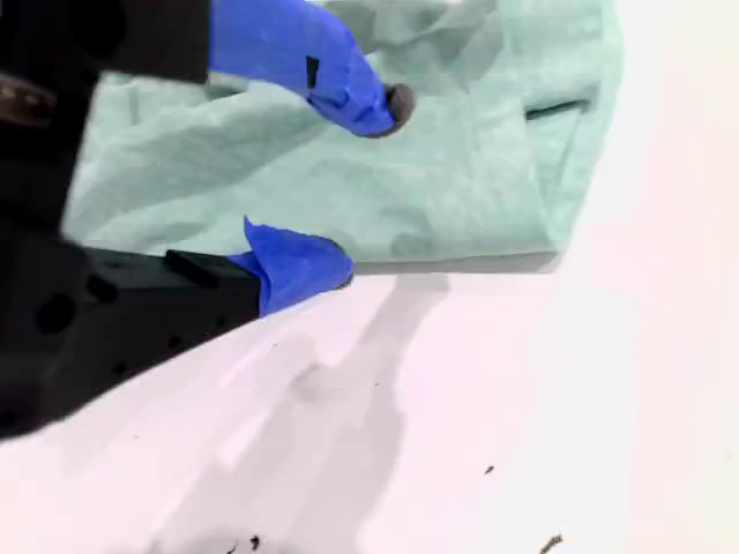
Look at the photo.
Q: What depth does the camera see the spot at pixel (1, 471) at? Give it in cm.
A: 18.6cm, roughly.
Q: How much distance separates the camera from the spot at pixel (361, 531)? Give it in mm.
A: I'd estimate 138mm.
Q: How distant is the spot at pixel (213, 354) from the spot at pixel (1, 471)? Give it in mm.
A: 88mm or so.
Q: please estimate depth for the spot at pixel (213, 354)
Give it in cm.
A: Around 18.5cm.
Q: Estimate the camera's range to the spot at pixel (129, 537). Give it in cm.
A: Approximately 15.7cm.
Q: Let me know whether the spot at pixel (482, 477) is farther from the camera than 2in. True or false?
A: True.
